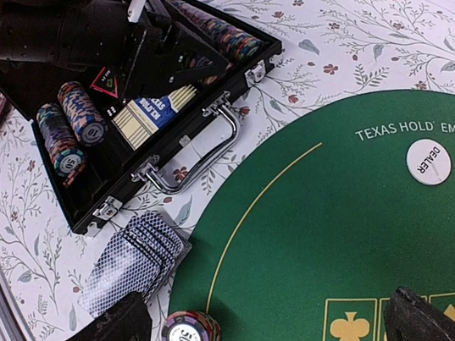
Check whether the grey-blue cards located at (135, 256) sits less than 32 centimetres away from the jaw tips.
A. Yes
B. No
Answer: A
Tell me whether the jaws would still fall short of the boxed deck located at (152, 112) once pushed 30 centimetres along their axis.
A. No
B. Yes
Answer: A
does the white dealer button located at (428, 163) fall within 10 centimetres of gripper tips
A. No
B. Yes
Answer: A
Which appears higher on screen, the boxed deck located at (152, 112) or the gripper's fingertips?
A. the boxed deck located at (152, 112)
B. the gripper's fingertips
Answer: A
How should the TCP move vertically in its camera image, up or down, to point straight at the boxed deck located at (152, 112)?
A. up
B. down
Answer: A
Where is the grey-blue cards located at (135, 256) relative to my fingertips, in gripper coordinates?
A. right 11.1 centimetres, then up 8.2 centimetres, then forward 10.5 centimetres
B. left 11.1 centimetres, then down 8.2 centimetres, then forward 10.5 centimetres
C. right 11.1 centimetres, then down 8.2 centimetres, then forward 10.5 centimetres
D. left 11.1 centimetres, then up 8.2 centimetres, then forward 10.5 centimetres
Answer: B
